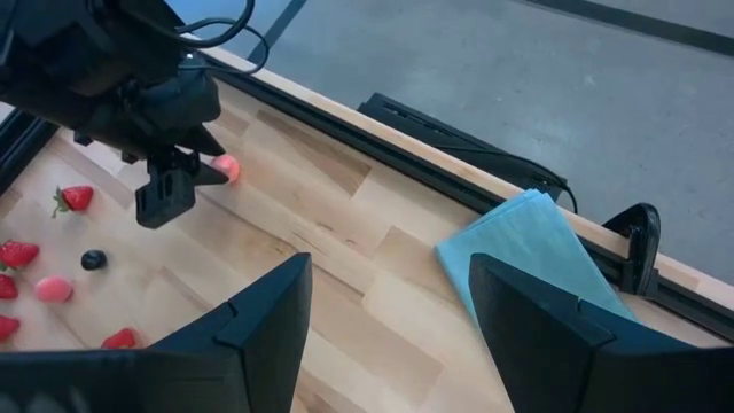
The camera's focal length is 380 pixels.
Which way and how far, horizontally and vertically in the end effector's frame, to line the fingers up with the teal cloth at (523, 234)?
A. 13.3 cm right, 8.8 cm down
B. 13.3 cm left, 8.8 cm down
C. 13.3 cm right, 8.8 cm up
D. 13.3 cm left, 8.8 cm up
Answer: A
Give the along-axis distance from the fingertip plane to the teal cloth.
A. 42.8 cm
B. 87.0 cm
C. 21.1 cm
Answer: C
